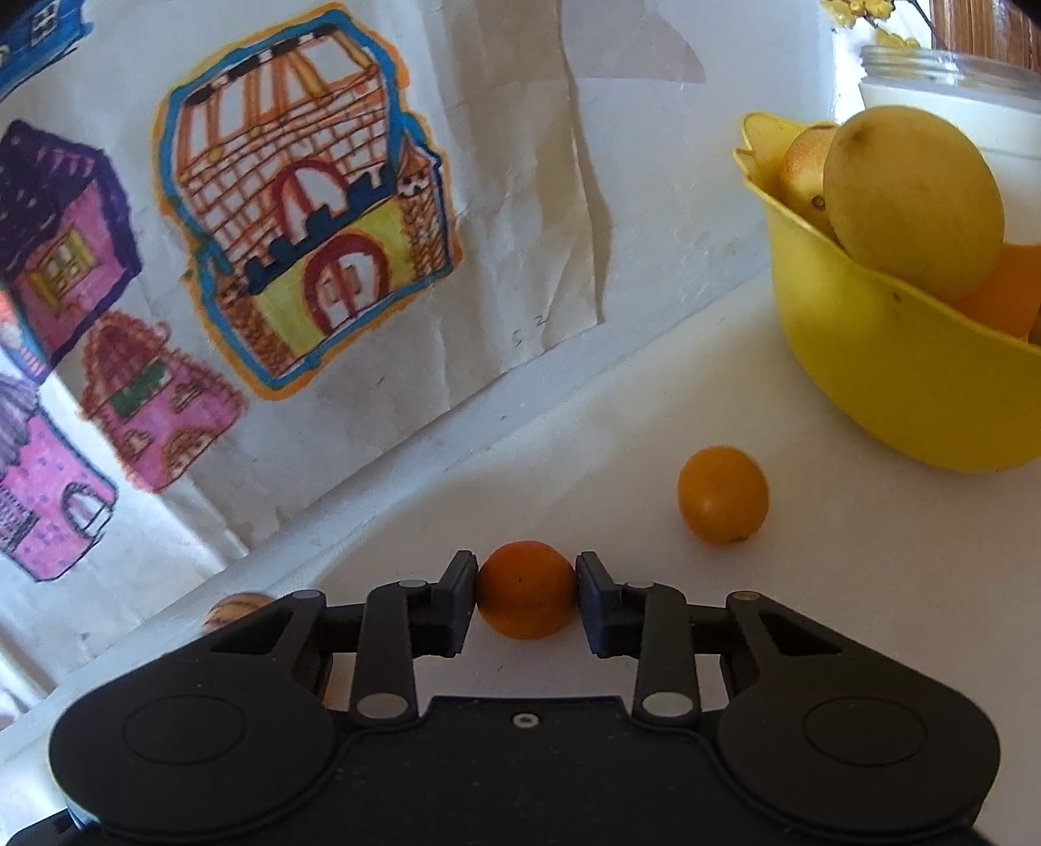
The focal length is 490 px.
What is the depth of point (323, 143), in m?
0.10
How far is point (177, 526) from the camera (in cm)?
13.7
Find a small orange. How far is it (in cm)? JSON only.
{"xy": [527, 599], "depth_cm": 12.9}
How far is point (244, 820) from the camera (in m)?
0.03
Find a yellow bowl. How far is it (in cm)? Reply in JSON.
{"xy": [911, 397], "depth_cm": 12.7}
